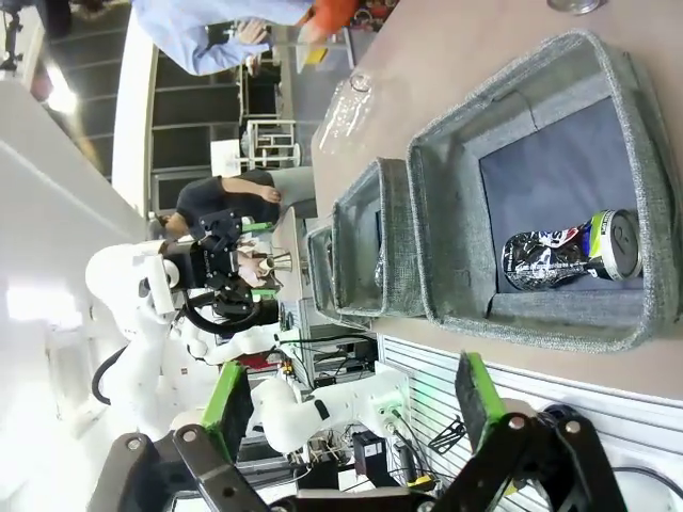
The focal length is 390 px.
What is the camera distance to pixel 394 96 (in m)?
0.643

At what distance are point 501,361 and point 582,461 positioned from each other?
1.315ft

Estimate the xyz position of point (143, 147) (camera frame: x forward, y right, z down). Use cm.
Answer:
(542.4, -316.0, -185.7)

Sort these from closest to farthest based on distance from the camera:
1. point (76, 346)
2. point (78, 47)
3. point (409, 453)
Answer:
point (409, 453), point (76, 346), point (78, 47)

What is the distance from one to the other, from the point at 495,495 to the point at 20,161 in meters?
2.996

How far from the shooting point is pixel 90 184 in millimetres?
3286

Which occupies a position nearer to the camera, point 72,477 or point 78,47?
point 72,477

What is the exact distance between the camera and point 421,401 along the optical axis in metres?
0.953

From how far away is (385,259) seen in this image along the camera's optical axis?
1.602 feet

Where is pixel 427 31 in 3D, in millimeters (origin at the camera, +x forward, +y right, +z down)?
(507, 130, -355)

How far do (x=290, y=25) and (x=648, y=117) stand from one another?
1133 millimetres

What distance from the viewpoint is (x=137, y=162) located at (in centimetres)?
538.3

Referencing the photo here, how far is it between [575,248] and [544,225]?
0.296 feet

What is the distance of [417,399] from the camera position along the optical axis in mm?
968

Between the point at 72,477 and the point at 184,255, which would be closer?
the point at 184,255

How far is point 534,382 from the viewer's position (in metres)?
0.563

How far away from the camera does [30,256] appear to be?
2.059 metres

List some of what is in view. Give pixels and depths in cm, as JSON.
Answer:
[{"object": "can", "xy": [566, 255], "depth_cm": 27.4}, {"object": "basket", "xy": [443, 236], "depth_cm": 45.6}]
